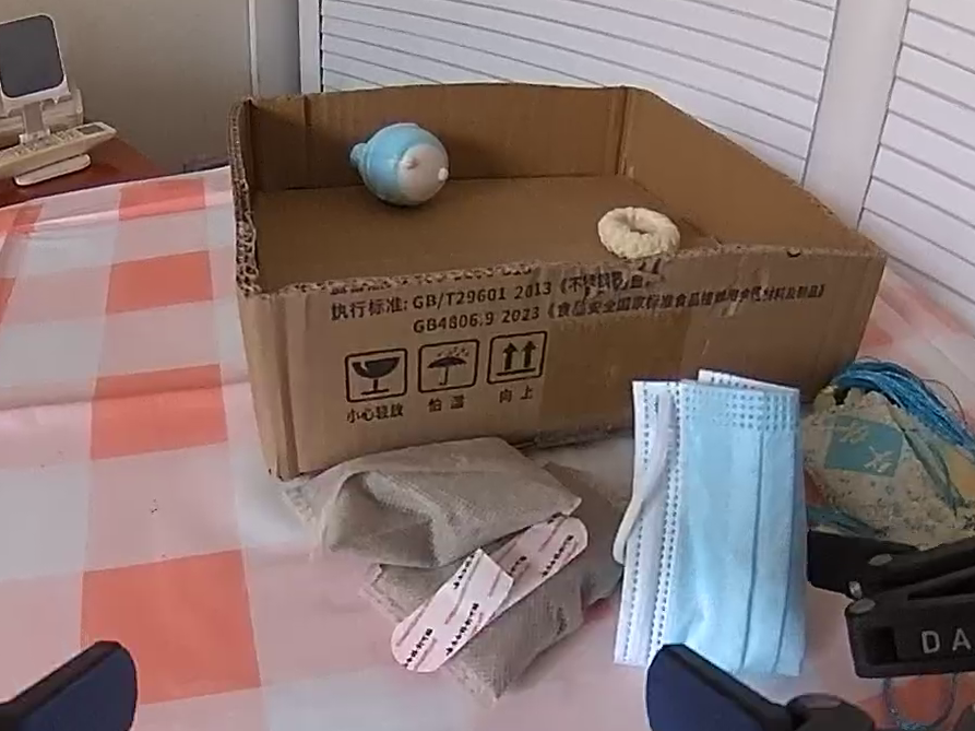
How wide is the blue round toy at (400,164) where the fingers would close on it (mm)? 47 mm, roughly.
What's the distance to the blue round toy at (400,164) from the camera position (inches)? Close to 16.4 in.
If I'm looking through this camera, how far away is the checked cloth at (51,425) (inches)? Close to 12.5 in.
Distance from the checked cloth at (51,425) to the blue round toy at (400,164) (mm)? Roughly 227 mm.
